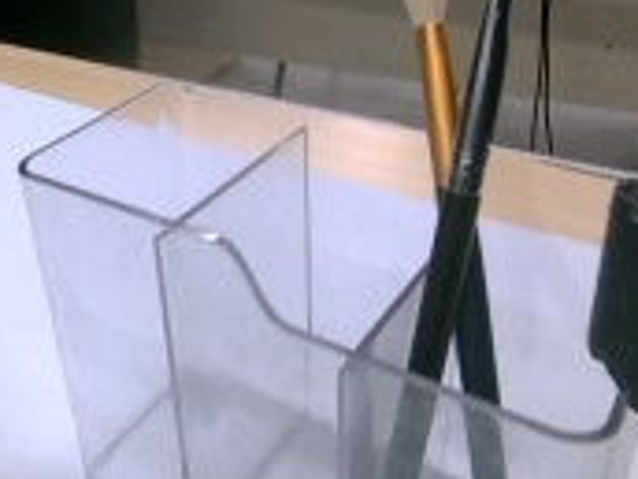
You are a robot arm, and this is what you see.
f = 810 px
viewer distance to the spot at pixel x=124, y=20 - 53.2 inches
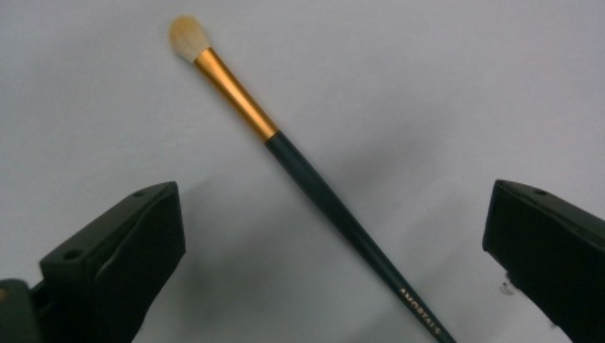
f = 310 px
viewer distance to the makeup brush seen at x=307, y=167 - 4.4 inches
